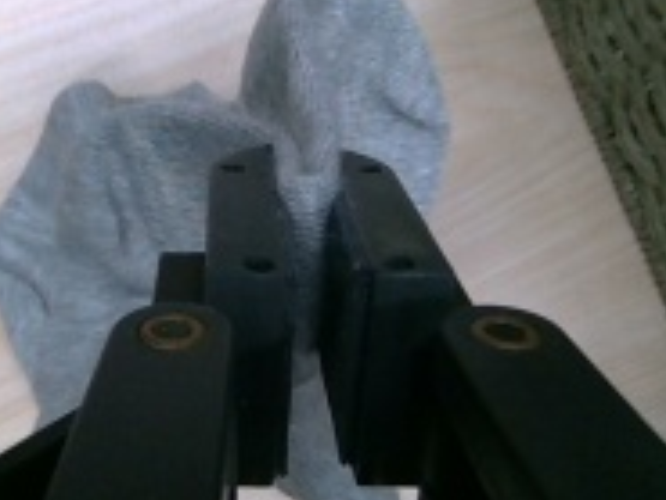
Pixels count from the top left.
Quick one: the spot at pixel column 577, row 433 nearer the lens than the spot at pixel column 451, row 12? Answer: Yes.
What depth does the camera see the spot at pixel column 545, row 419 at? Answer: About 68 mm.
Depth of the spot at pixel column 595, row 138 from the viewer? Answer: About 234 mm.
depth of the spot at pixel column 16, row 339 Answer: About 213 mm.
